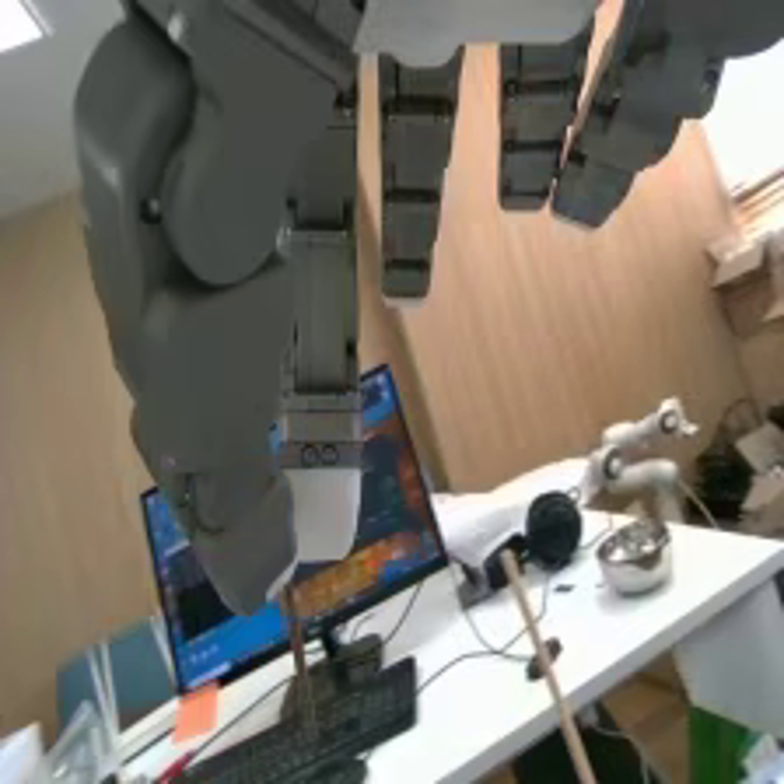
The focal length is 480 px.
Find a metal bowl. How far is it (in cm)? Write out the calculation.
Location: (638, 558)
Edge pixels: (635, 523), (635, 593)
Apparent size = 593 - 523 = 70 px
True size ≈ 9.9 cm
Depth = focal length * true size / apparent size = 480 * 9.9 / 70 = 67.9 cm
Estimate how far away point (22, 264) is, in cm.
249.3
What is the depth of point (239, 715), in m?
0.978
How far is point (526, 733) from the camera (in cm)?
56.3
